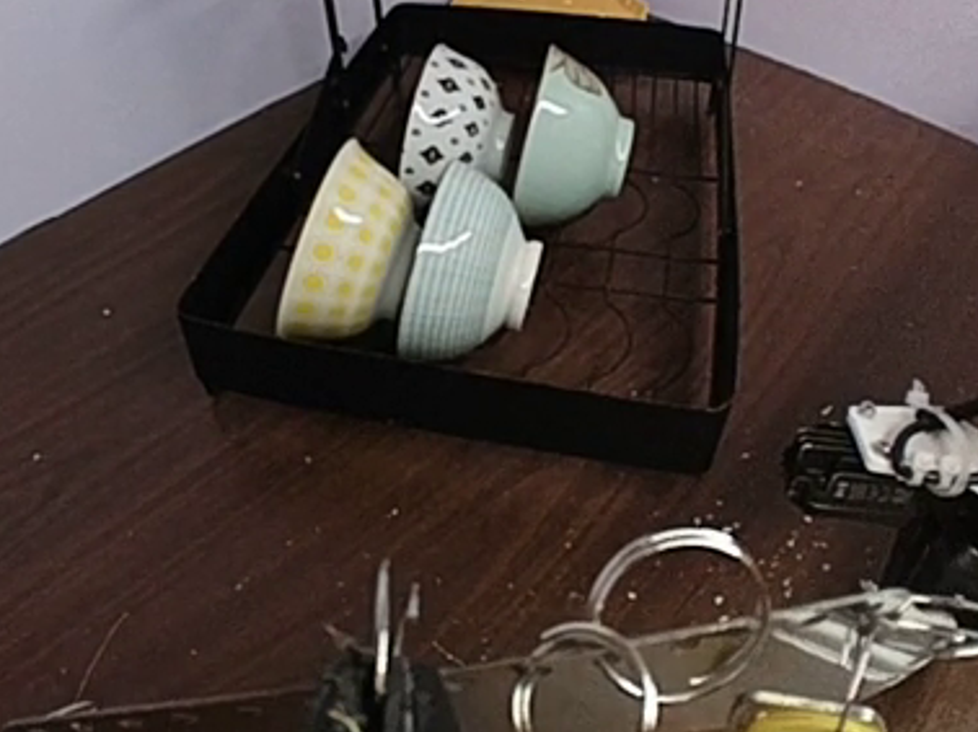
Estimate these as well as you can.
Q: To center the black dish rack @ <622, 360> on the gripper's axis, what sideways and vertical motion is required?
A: Right by 13 cm; down by 17 cm
